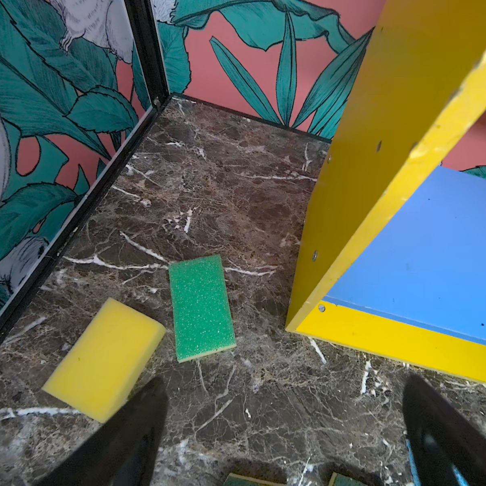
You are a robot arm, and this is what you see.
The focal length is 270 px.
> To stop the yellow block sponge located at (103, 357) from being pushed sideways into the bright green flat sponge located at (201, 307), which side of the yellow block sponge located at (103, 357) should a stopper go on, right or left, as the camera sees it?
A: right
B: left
A
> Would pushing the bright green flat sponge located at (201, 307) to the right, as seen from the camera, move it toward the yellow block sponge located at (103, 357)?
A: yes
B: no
B
